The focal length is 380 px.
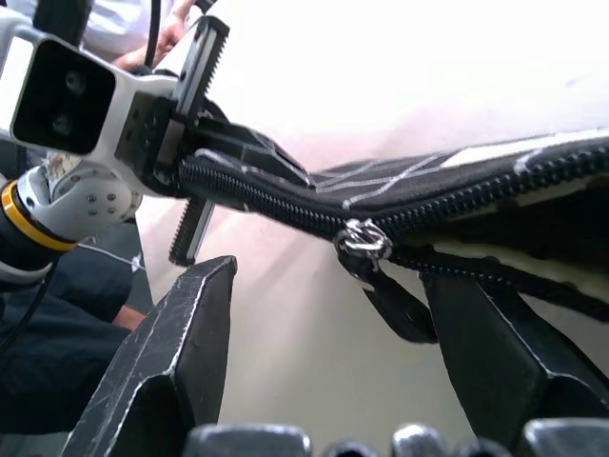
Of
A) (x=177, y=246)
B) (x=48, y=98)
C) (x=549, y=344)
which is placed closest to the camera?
(x=549, y=344)

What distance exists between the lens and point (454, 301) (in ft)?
0.269

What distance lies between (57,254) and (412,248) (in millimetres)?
271

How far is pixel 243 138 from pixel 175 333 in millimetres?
118

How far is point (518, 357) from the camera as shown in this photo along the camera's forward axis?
62 mm

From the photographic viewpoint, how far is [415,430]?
0.181 feet

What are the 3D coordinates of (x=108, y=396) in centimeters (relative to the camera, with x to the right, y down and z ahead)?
(-2.9, 2.5, 5.6)

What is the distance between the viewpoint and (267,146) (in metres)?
0.163

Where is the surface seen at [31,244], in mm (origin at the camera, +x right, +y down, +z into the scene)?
(-178, 10, 247)

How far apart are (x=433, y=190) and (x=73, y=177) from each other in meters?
0.230

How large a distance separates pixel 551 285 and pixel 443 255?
0.022 meters

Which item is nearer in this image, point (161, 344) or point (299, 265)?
point (161, 344)

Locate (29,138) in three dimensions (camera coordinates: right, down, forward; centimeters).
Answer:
(-9.8, -3.3, 13.5)

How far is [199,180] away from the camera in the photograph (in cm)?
13.5

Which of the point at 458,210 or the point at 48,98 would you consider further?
the point at 48,98

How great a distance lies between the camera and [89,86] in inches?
5.50

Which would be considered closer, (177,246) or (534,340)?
(534,340)

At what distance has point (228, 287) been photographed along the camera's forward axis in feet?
0.303

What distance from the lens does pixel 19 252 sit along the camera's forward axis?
0.250 metres

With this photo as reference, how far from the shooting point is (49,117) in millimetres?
136

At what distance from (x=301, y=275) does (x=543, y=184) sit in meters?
0.153

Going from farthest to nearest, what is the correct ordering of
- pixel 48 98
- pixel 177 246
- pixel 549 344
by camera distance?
pixel 177 246, pixel 48 98, pixel 549 344

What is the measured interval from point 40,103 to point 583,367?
17.0 cm
